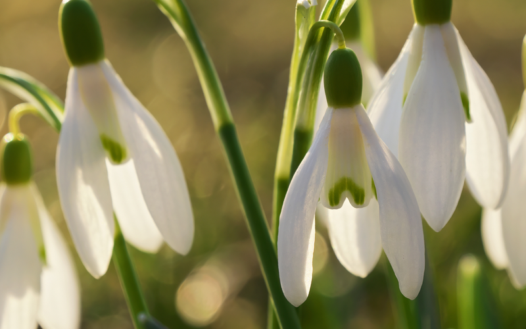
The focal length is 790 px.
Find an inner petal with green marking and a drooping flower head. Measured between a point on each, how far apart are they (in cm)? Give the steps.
Inner petal with green marking: pixel (346, 164), depth ≈ 8.3 cm
Drooping flower head: pixel (350, 180), depth ≈ 8.3 cm
Offset across the image ≈ 0.2 cm
Depth offset = 8.3 − 8.3 = 0.0 cm
Distance = √(offset across the image² + depth offset²) = √(0.2² + 0.0²) = 0.2 cm
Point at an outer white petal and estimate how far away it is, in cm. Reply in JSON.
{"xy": [84, 184], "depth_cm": 8.9}
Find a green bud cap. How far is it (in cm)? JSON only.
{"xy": [342, 79], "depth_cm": 8.2}
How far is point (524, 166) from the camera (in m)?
0.10
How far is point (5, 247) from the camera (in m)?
0.10
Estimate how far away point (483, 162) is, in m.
0.09
